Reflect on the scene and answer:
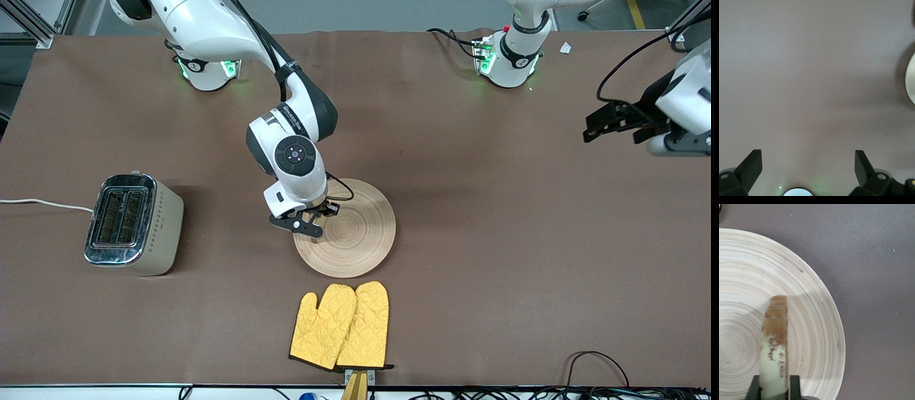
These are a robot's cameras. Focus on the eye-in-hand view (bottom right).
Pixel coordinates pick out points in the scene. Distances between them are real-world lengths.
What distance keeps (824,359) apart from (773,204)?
0.213 metres

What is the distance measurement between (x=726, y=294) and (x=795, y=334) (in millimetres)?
101

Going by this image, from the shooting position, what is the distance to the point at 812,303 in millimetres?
268

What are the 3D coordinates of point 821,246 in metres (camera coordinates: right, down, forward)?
(0.006, -0.075, 0.294)

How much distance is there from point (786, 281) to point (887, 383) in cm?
22.1

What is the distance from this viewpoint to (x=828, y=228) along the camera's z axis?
0.956 ft

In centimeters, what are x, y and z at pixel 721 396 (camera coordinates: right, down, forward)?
(-13.0, 12.9, 27.4)

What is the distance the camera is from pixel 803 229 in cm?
28.6

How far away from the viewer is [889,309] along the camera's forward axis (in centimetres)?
32.0

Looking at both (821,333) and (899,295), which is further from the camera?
(899,295)

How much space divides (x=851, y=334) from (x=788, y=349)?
0.095 metres

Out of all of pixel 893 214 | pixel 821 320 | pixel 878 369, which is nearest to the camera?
pixel 821 320

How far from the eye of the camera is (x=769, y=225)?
0.915ft

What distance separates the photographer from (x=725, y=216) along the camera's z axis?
26.7 centimetres

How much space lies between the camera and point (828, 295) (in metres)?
0.263

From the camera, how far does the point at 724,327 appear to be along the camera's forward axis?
0.869ft

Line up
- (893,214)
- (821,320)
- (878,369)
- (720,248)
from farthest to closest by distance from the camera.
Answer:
(878,369), (893,214), (821,320), (720,248)

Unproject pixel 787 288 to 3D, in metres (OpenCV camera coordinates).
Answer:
(-0.037, -0.017, 0.262)

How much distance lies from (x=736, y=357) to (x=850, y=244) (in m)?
0.216

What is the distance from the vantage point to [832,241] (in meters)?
0.295
